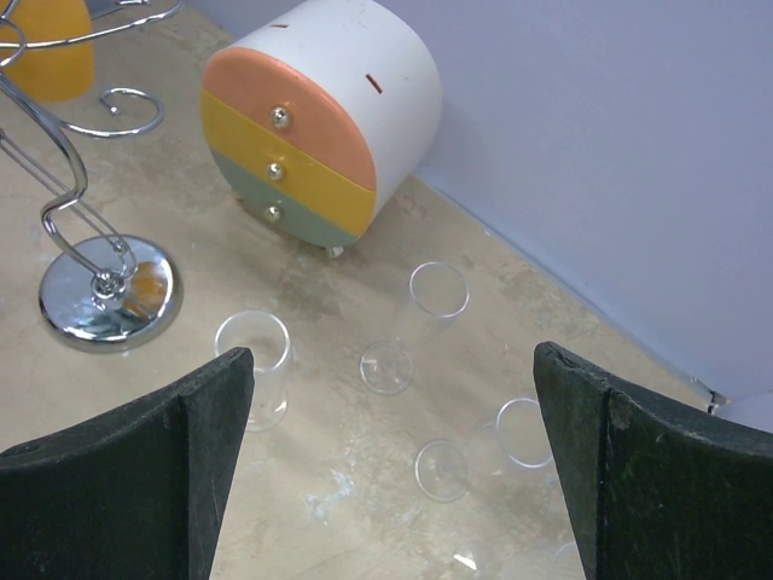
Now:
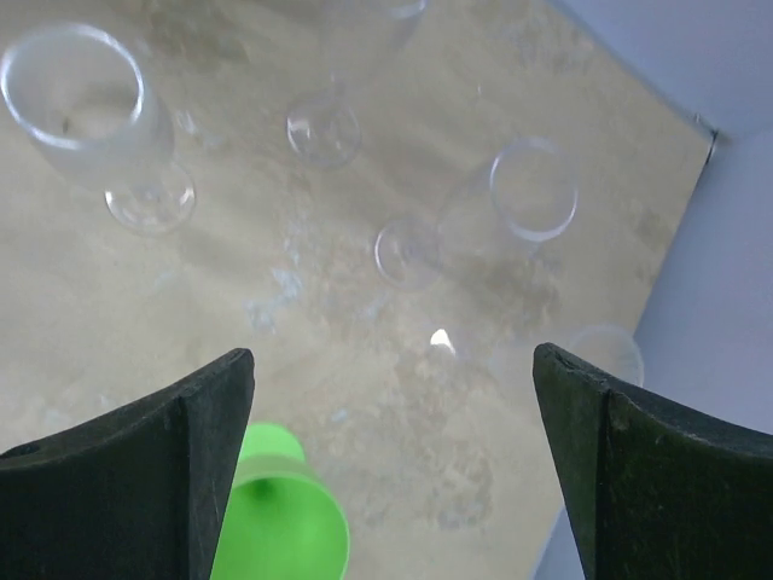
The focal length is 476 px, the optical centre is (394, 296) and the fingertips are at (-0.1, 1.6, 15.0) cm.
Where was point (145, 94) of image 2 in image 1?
[288, 349]
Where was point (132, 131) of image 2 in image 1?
[276, 370]
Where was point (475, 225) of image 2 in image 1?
[491, 452]
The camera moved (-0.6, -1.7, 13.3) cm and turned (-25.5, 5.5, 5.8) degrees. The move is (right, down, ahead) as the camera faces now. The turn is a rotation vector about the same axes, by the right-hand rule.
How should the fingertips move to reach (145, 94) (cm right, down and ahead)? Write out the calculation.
In image 1: (288, 349)
Lens distortion: small
With the camera's turn undone = (288, 349) rotated by (25.5, -5.5, -5.8) degrees = (227, 144)
Disparity in x = 227 - 145 = 82 px
Pixels from centre = 227 - 394 = -167 px
Depth = (focal length * move right - pixels from centre * move ahead) / disparity = (476 * (-0.6) - (-167) * 13.3) / 82 = (-285.6 - (-2221.1)) / 82 = 1935.5 / 82 = 23.6 cm
Right of the camera: about -12.6 cm
Down from the camera: about -10.1 cm
From the fingertips = (right, down, depth) - fingertips = (-12.6, -10.1, 23.6) - (-0.1, 1.6, 15.0) = (-12.5, -11.7, 8.6) cm
If I closed now, would that point be between the fingertips? no
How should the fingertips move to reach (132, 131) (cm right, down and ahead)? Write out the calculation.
In image 1: (276, 370)
Lens distortion: small
With the camera's turn undone = (276, 370) rotated by (25.5, -5.5, -5.8) degrees = (219, 168)
Disparity in x = 219 - 132 = 87 px
Pixels from centre = 219 - 394 = -175 px
Depth = (focal length * move right - pixels from centre * move ahead) / disparity = (476 * (-0.6) - (-175) * 13.3) / 87 = (-285.6 - (-2327.5)) / 87 = 2041.9 / 87 = 23.5 cm
Right of the camera: about -13.2 cm
Down from the camera: about -8.2 cm
From the fingertips = (right, down, depth) - fingertips = (-13.2, -8.2, 23.5) - (-0.1, 1.6, 15.0) = (-13.1, -9.8, 8.5) cm
If I closed now, would that point be between the fingertips? no
